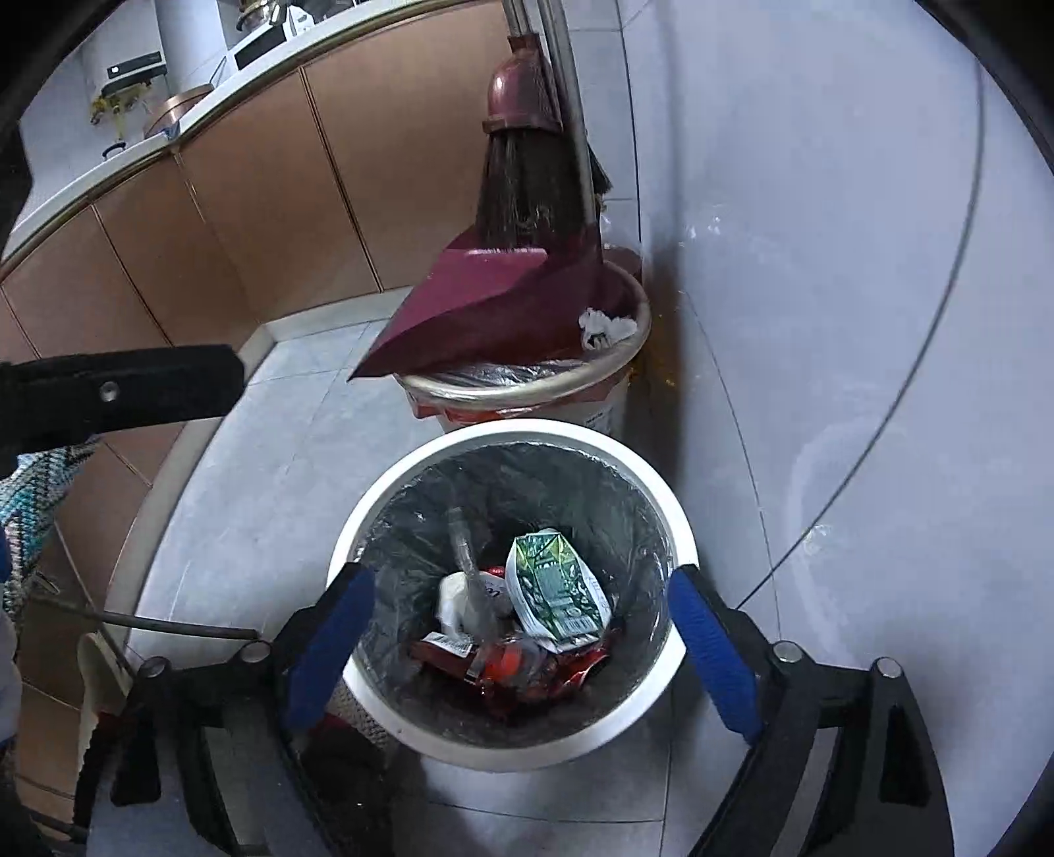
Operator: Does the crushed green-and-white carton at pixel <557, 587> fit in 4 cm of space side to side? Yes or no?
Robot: No
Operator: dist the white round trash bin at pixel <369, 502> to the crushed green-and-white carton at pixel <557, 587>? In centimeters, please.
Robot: About 17.7 cm
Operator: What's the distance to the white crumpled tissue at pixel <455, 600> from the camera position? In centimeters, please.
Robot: About 33.2 cm
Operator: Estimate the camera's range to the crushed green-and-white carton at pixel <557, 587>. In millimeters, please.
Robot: About 347 mm
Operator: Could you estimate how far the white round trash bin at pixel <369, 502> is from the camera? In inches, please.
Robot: About 11.8 in
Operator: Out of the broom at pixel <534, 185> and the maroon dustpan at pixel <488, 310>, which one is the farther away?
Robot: The maroon dustpan
